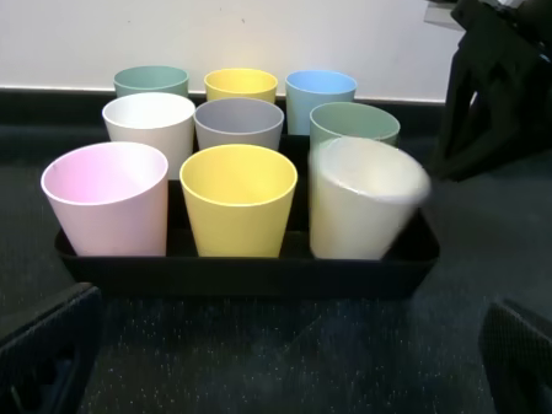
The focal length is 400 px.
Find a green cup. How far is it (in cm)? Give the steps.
Location: (354, 127)
Opposite edges: (310, 127), (399, 123)
Apparent size = √((399 − 310)² + (127 − 123)²) = 89 px
Actual size ≈ 7.8 cm
Distance = focal length × actual size / apparent size = 400 × 7.8 / 89 = 35.1 cm
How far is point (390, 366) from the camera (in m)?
0.244
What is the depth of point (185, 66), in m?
0.454
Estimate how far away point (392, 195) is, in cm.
24.6
